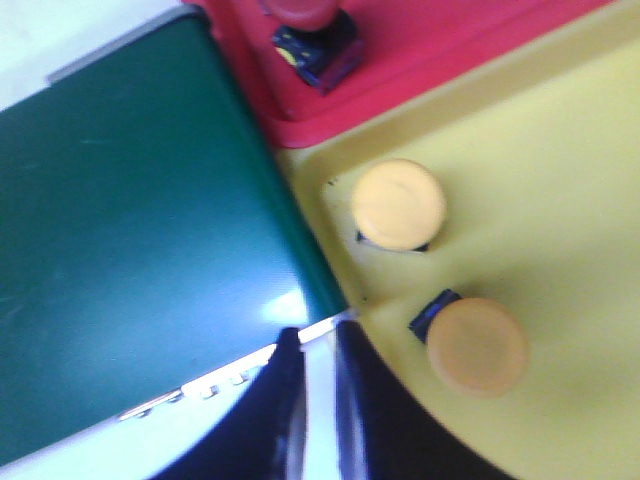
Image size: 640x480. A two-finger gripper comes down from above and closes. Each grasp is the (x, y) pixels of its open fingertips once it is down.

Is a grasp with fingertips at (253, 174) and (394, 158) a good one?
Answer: No

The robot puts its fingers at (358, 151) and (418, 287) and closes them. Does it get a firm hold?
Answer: Yes

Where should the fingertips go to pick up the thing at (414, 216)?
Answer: [[332, 198], [461, 231]]

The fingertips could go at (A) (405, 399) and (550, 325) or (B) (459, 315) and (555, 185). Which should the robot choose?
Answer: A

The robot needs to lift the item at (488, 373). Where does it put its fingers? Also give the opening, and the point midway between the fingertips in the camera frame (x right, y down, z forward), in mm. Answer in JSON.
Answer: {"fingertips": [[429, 397], [501, 281]], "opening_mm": 60, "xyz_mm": [66, 49, 218]}

